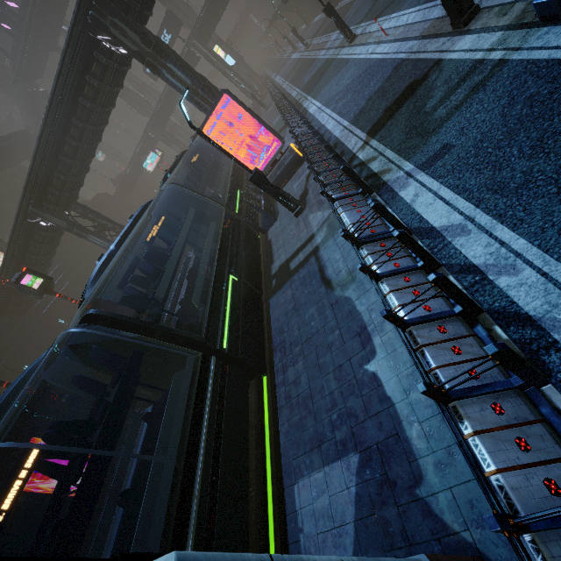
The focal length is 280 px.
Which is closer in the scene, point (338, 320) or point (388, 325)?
point (388, 325)

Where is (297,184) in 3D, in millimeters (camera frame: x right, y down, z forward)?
(826, -4641, 13562)

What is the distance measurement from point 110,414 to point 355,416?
14.5 feet

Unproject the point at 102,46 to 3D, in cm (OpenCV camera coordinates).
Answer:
(-956, -1263, 1511)

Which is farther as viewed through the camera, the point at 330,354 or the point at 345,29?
the point at 345,29

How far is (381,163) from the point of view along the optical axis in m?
8.52

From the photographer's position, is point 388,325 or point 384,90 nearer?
point 388,325

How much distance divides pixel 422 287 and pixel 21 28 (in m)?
61.4

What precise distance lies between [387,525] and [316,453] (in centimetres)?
172

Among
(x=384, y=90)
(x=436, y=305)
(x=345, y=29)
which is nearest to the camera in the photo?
(x=436, y=305)

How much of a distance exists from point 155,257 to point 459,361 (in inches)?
338

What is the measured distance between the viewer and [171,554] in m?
1.50

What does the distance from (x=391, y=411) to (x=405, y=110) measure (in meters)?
8.91

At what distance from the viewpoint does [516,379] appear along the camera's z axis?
3303 millimetres

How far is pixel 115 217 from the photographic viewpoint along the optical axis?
44531 mm

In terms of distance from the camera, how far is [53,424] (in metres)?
4.67

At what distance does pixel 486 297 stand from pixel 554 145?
111 inches

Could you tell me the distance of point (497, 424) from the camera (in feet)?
10.2

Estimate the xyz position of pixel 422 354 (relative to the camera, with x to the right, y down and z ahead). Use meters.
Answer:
(2.02, 1.05, 3.98)

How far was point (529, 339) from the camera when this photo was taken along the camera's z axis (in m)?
3.70

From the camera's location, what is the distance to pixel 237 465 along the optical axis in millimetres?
5664

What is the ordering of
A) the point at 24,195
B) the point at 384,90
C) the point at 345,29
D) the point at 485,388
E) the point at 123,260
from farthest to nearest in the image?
1. the point at 123,260
2. the point at 24,195
3. the point at 345,29
4. the point at 384,90
5. the point at 485,388

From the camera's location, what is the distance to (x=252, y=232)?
45.5 ft
